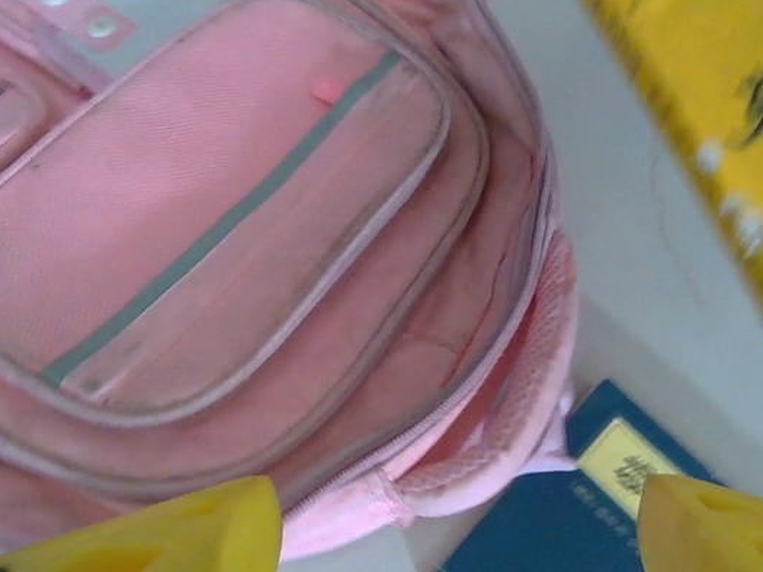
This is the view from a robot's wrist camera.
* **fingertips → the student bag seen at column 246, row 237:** 180 mm
